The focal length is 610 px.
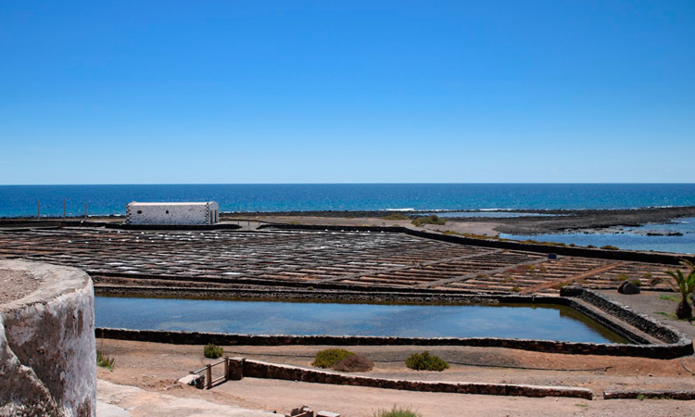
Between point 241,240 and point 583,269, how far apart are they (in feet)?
75.1

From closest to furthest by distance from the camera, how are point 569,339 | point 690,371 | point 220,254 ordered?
point 690,371
point 569,339
point 220,254

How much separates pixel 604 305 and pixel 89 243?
31937 millimetres

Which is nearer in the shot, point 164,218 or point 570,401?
point 570,401

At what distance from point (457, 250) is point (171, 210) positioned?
25679mm

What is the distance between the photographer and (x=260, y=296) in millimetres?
23391

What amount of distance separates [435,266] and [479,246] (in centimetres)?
936

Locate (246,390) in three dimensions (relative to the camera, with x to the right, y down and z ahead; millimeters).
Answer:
(-1802, 3264, 10906)

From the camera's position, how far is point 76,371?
4137mm

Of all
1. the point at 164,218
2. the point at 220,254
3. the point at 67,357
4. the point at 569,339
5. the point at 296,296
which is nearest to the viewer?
the point at 67,357

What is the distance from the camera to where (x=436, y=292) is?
2342cm

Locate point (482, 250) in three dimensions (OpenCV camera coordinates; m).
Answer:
(8.24, 2.58, 37.19)

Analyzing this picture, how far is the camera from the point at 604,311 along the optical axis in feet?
65.9

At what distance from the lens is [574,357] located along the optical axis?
1438 centimetres

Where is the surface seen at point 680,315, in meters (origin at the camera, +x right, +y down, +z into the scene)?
(9.81, 3.15, 17.92)

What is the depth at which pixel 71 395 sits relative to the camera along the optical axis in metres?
4.07

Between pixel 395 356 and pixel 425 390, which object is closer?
pixel 425 390

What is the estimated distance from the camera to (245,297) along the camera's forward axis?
2334 centimetres

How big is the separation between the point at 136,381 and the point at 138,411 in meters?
2.59

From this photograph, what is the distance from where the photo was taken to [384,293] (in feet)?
76.0

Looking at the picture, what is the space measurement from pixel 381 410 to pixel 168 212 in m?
44.9

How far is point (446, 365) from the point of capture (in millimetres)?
13531

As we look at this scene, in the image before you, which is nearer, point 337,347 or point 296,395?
point 296,395
